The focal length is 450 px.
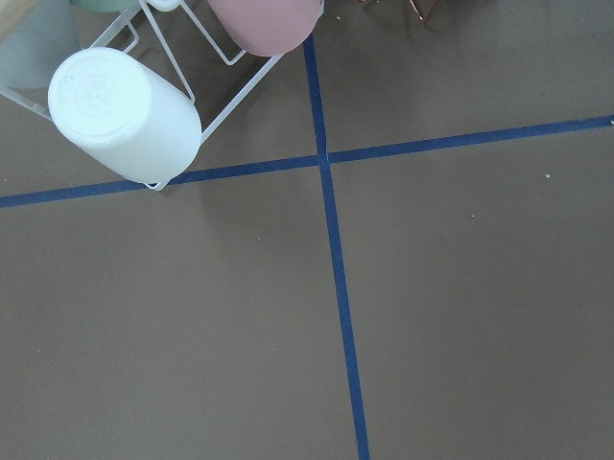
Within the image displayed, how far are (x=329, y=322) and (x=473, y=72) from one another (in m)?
0.261

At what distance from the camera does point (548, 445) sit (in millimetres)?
392

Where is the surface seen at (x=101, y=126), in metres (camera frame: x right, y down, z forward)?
(-0.112, -0.058, 0.243)

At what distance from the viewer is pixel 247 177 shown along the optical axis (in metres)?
0.404

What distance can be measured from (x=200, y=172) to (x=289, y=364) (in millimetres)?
190

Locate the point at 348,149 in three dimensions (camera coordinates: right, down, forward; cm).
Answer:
(3.7, -7.5, 40.4)

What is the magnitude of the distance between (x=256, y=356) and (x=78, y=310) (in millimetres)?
167

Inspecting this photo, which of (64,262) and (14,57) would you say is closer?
(14,57)

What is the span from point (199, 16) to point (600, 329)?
0.457 m

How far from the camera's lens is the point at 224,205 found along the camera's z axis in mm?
404

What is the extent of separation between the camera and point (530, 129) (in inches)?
15.79

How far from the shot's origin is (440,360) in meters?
0.396

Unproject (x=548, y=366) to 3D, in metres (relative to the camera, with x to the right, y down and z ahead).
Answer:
(0.213, 0.119, 0.394)

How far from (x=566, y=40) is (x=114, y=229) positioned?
0.444m

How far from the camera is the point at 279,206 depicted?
15.86 inches

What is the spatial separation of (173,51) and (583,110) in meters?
0.376

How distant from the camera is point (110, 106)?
24.3 cm

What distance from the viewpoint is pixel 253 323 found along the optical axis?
1.311ft

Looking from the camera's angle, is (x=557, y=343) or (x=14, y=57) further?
(x=557, y=343)

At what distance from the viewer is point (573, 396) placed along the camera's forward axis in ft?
1.290
